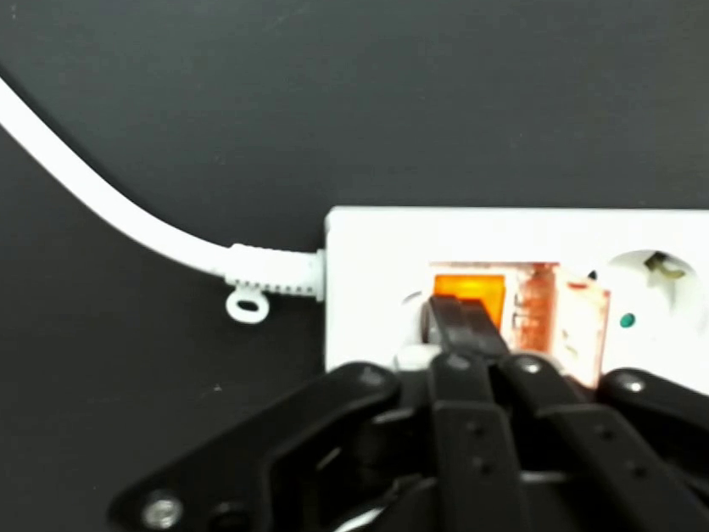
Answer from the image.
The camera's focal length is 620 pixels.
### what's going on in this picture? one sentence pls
A black gripper is reaching over a white power strip on a dark surface, with its tip at the orange switch.

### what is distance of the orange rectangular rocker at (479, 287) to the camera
18.3 cm

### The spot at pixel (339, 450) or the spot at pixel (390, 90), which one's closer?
the spot at pixel (339, 450)

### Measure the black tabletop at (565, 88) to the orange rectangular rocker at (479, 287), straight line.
6.8 cm

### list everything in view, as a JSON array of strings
["white power strip", "white cord", "orange switch", "black gripper", "dark surface"]

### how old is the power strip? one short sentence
Can't tell its age from a photo.

